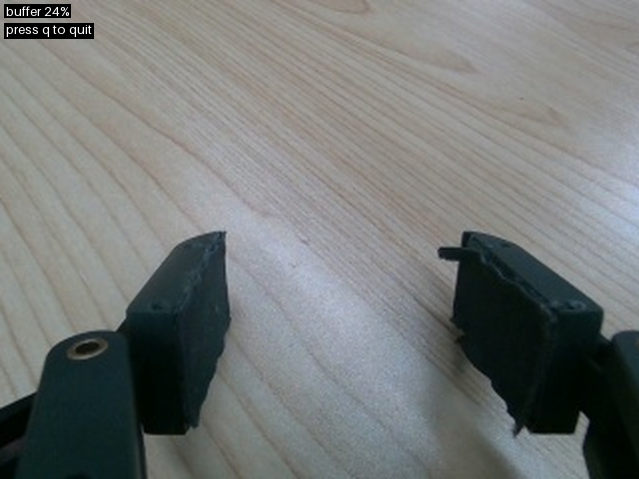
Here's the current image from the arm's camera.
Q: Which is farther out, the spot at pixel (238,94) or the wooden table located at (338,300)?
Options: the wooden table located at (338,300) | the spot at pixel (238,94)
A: the spot at pixel (238,94)
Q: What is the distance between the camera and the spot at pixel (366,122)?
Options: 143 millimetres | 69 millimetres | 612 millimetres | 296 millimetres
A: 143 millimetres
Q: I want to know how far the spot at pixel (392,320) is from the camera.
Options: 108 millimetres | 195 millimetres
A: 108 millimetres
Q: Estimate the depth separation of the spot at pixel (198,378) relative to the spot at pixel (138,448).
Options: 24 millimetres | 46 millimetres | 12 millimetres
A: 24 millimetres
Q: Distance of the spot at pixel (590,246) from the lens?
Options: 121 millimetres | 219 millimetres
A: 121 millimetres
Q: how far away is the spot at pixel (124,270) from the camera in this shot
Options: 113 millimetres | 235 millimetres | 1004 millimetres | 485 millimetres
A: 113 millimetres
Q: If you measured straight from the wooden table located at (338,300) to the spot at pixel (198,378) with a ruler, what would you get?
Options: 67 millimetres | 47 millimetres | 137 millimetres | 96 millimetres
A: 47 millimetres
